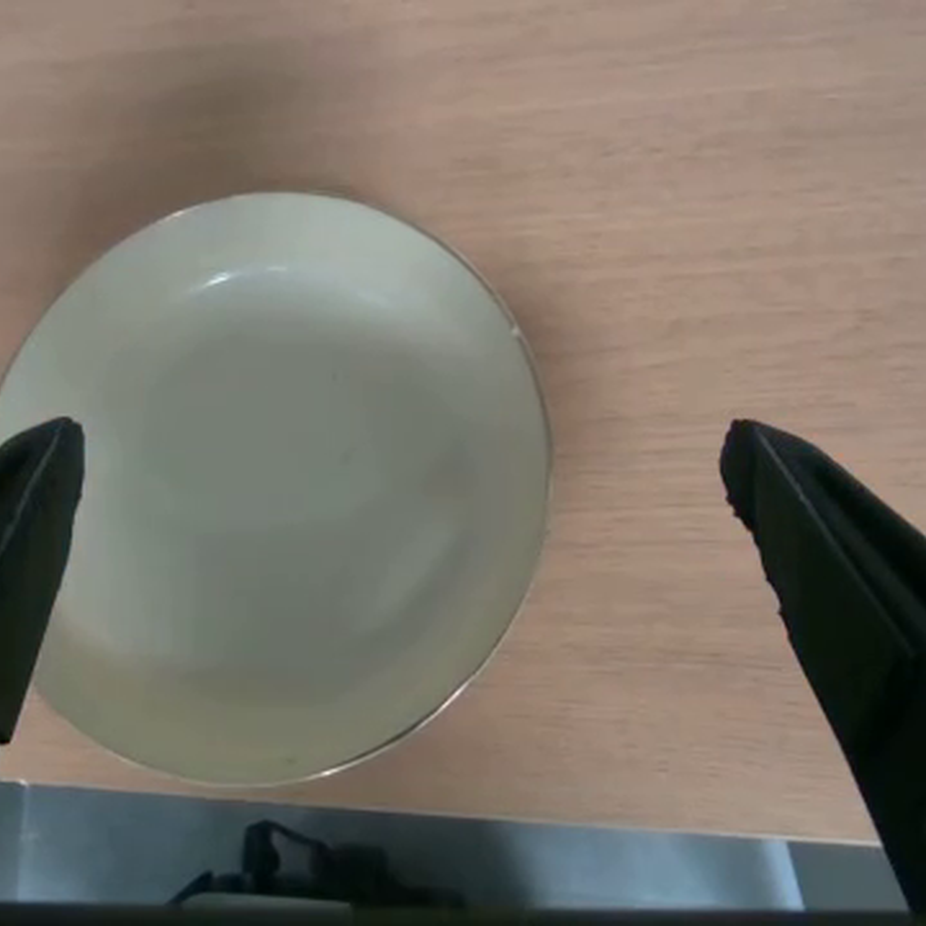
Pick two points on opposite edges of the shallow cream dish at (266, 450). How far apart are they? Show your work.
Actual size ≈ 15.7 cm
Edges: (208, 202), (342, 770)
Size in the image = √((342 − 208)² + (770 − 202)²) = 584 px
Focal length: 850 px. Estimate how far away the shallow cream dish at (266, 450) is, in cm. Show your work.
Depth = focal length × actual size / size in the image = 850 × 15.7 / 584 = 22.9 cm
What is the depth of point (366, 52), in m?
0.265
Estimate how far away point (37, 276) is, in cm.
26.6
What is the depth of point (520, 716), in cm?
20.1
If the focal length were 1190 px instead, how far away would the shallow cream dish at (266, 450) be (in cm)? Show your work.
Depth = focal length × actual size / size in the image = 1190 × 15.7 / 584 = 32.0 cm
